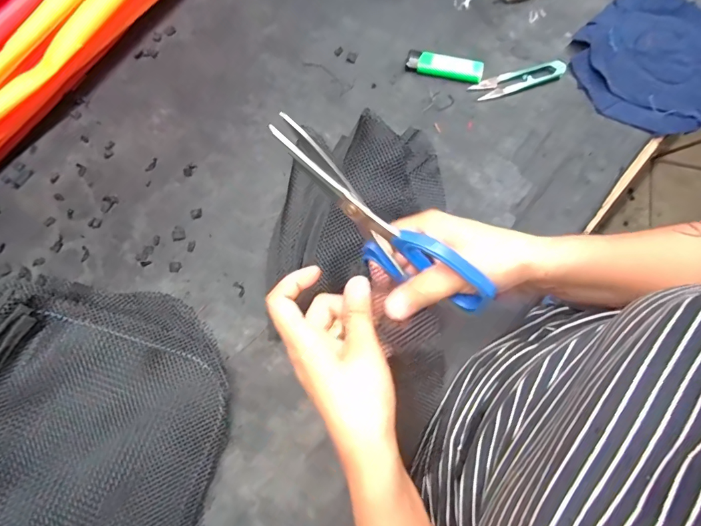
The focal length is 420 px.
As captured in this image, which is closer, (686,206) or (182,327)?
(182,327)

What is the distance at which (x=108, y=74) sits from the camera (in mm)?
463

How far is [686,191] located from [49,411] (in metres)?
1.607

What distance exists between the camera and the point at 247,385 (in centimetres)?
37.6

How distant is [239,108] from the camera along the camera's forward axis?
0.446 m

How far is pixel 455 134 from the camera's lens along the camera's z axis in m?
0.438

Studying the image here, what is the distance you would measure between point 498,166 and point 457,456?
0.275 meters

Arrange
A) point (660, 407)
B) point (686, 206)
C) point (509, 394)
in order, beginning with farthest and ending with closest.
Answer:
point (686, 206), point (509, 394), point (660, 407)

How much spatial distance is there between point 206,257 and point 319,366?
7.87 inches

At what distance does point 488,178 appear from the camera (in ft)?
1.393

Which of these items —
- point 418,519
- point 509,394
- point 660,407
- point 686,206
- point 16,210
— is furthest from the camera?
point 686,206

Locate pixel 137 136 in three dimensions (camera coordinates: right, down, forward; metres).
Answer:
(-0.220, -0.130, 0.439)

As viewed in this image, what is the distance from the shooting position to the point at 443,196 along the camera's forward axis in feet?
1.376

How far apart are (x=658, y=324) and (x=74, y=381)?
41.5cm

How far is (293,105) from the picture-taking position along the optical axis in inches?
17.64

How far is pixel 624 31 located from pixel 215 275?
1.644ft

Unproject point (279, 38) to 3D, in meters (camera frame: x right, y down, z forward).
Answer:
(-0.080, -0.251, 0.474)

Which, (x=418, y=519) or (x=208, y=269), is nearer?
(x=418, y=519)

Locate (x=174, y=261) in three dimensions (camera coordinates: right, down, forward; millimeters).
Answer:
(-168, -2, 405)

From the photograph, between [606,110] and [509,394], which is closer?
[509,394]

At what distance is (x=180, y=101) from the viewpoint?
1.471 ft

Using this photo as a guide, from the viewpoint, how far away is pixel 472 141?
1.431 ft

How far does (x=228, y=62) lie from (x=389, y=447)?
419 mm
